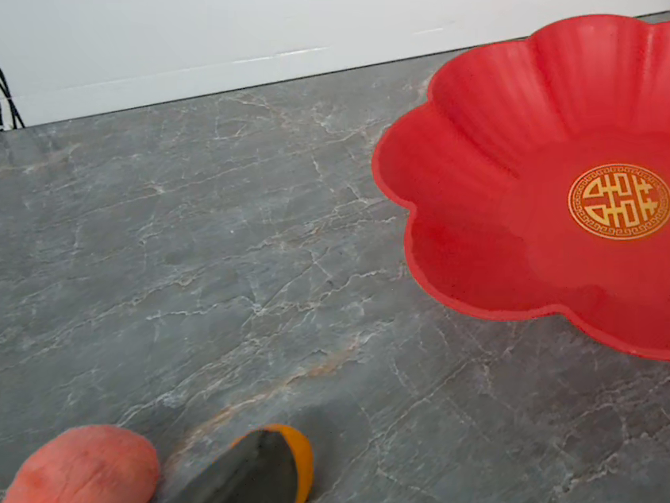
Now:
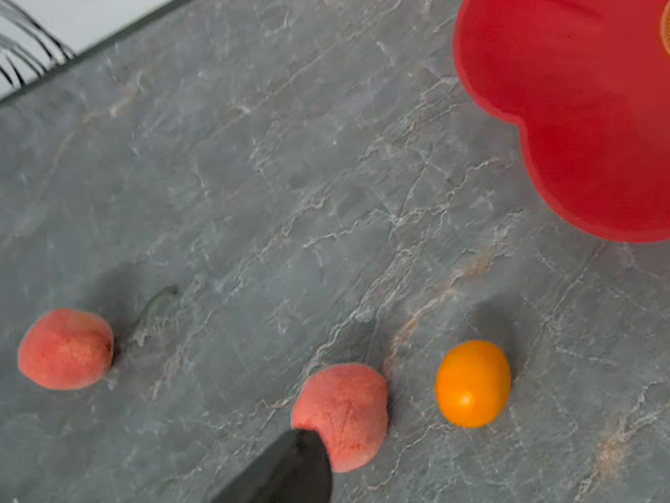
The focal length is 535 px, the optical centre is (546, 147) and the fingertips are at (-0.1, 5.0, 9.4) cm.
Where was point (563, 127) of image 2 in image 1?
[453, 235]
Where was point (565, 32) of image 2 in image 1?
[482, 176]
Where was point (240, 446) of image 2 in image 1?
out of view
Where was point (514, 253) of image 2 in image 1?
[368, 361]
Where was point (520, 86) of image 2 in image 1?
[425, 194]
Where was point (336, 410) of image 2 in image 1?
[83, 466]
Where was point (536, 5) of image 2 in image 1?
[461, 145]
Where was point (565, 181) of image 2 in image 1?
[436, 263]
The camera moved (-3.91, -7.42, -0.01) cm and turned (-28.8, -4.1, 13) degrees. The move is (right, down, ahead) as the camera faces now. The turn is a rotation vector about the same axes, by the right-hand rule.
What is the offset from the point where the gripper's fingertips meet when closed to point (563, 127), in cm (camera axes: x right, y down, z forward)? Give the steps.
Match in image 1: (453, 235)
Lens distortion: small
Corrected for the turn = (453, 235) rotated by (28.8, 4.1, -13) degrees = (481, -24)
Parallax in y = -24 - 127 = -151 px
Pixels from centre = -24 - 147 = -171 px
Depth = (focal length * move down - pixels from centre * move ahead) / parallax = (535 * (-7.42) - (-171) * (-0.01)) / (-151) = (-3969.7 - 1.71) / (-151) = -3971.41 / (-151) = 26.3 cm
Right of the camera = (x - centre x) * depth / focal length = (563 - 546) * 26.3 / 535 = 0.8 cm
Down from the camera = (y - centre y) * depth / focal length = (127 - 147) * 26.3 / 535 = -1.0 cm
From the fingertips = (right, down, depth) - fingertips = (0.8, -1.0, 26.3) - (-0.1, 5.0, 9.4) = (0.9, -6.0, 16.9) cm
If I closed now, would that point be between the fingertips? no
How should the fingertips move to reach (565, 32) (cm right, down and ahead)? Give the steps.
Match in image 1: (482, 176)
Lens distortion: small, but non-square pixels can throw off triangulation
Estimated depth ~ 29.2 cm
Right of the camera ~ 1.1 cm
Down from the camera ~ -5.8 cm
From the fingertips = (right, down, depth) - fingertips = (1.1, -5.8, 29.2) - (-0.1, 5.0, 9.4) = (1.2, -10.8, 19.8) cm
If I closed now, would that point be between the fingertips? no
